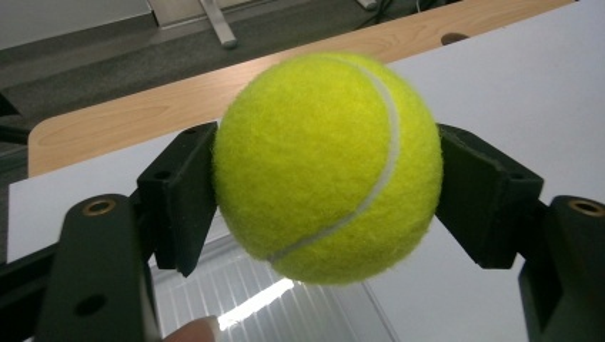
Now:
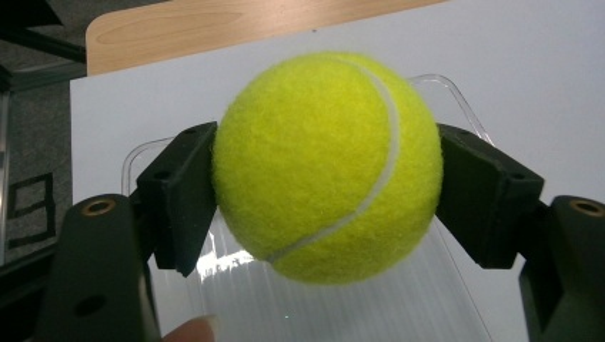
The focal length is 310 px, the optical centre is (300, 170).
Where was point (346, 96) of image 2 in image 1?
moved
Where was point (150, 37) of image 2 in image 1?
[88, 135]
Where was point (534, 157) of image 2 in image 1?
hidden
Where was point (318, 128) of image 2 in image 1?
moved
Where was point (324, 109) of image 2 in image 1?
moved
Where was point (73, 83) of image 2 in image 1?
[13, 186]
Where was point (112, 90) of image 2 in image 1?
[49, 188]
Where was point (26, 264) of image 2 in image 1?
on the gripper
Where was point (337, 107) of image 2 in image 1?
moved
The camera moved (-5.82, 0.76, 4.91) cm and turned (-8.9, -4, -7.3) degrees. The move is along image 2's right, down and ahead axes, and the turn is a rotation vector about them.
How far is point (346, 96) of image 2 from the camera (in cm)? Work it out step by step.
Same point in image 1: it moved, so can't triangulate
Depth ~ 8.0 cm
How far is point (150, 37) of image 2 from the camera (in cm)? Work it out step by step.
Same point in image 1: (88, 135)
Lens distortion: small
Without the rotation = (88, 135) rotated by (8.9, 4, 7.3) degrees = (120, 62)
Parallax in x = 120 - 150 = -30 px
Pixels from centre = 120 - 300 = -180 px
Depth = (focal length * move right - pixels from centre * move ahead) / parallax = (310 * (-5.82) - (-180) * 4.91) / (-30) = (-1804.2 - (-883.8)) / (-30) = -920.4 / (-30) = 30.7 cm
